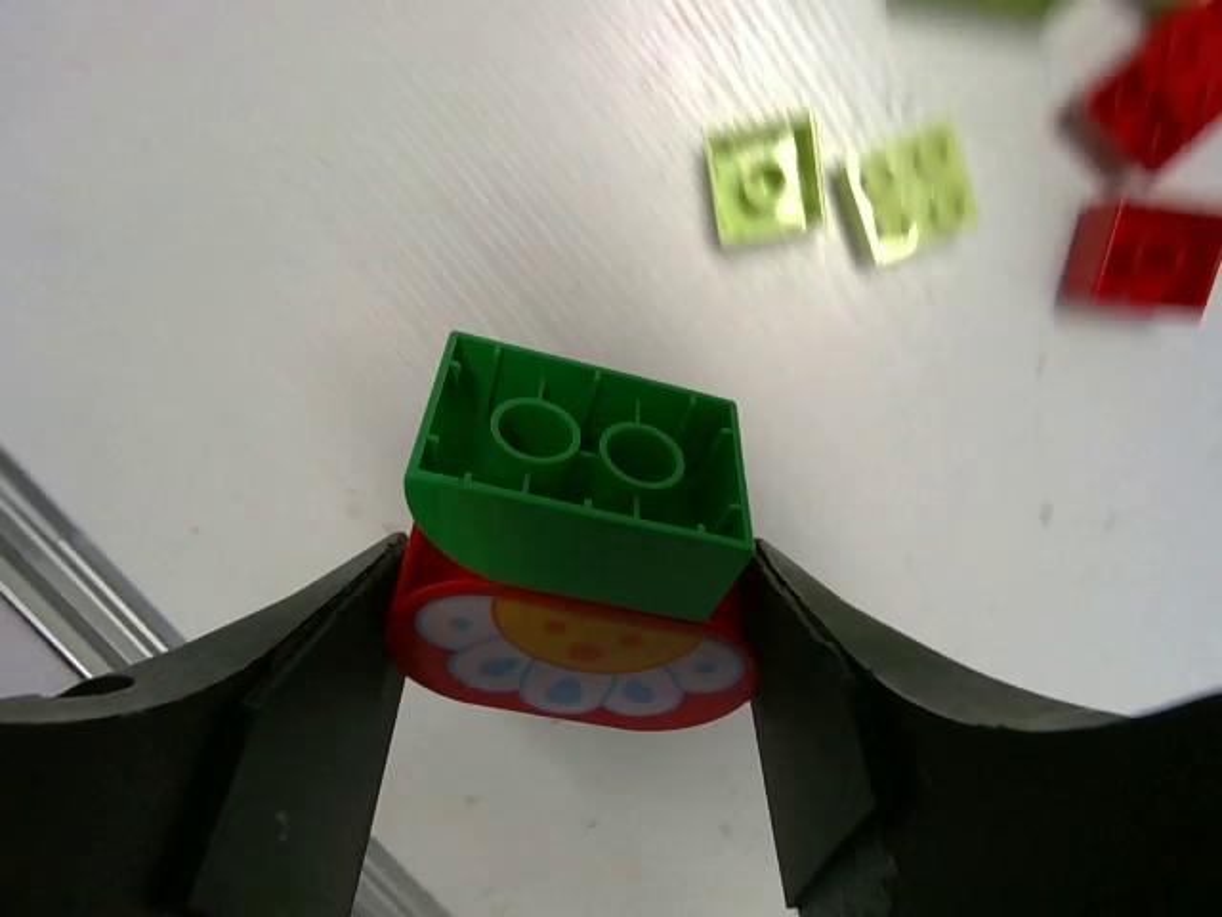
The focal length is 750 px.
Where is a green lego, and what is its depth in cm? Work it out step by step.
Location: (566, 478)
Endpoints: (416, 442), (751, 525)
Size in the image = sqrt((751 - 416)^2 + (525 - 442)^2) = 345 px
Physical size: about 4.6 cm
Distance from the camera = focal length * physical size / size in the image = 750 * 4.6 / 345 = 10.0 cm
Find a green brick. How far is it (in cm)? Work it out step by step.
Location: (905, 195)
Endpoints: (888, 145), (926, 247)
Size in the image = sqrt((926 - 888)^2 + (247 - 145)^2) = 109 px
Physical size: about 3.1 cm
Distance from the camera = focal length * physical size / size in the image = 750 * 3.1 / 109 = 21.3 cm
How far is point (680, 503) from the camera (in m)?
0.113
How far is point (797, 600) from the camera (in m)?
0.108
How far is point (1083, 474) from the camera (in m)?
0.252
